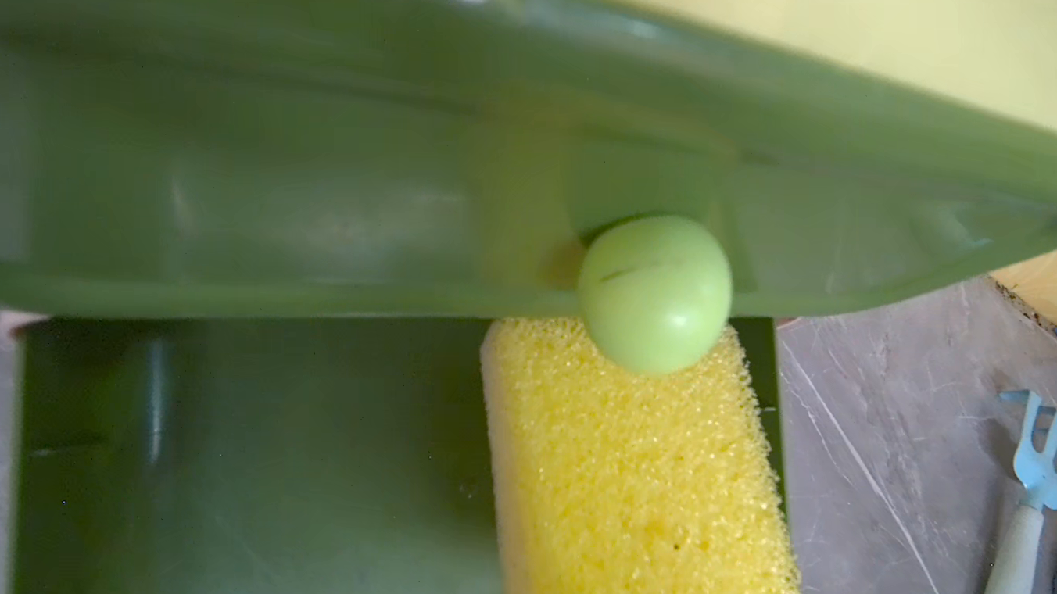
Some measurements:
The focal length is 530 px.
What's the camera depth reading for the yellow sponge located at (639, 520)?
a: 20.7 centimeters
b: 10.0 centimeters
b

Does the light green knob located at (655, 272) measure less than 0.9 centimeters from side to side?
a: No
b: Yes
a

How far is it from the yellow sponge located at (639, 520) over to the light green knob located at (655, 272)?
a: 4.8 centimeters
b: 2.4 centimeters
a

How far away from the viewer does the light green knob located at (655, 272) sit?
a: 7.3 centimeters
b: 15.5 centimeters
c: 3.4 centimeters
a

